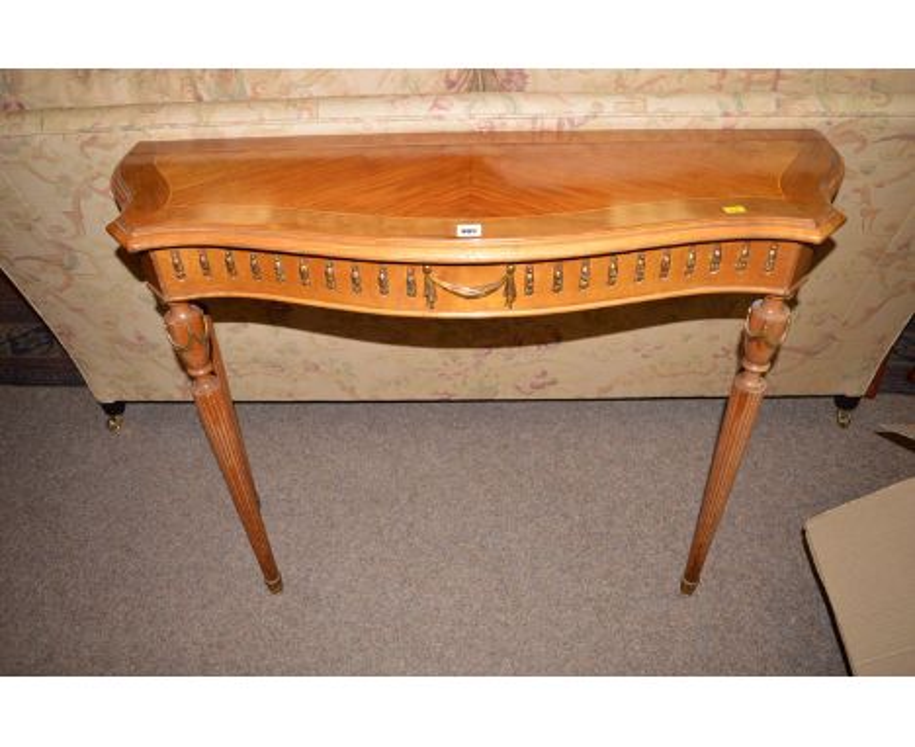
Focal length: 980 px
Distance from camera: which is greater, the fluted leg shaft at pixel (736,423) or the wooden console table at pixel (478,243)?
fluted leg shaft
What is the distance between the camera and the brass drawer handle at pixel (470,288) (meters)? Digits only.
1.50
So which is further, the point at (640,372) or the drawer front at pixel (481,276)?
point at (640,372)
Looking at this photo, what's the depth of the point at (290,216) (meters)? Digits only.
1.50
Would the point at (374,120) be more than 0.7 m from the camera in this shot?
yes
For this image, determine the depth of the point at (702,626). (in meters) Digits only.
1.98
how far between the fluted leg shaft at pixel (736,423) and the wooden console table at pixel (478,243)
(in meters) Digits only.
0.61
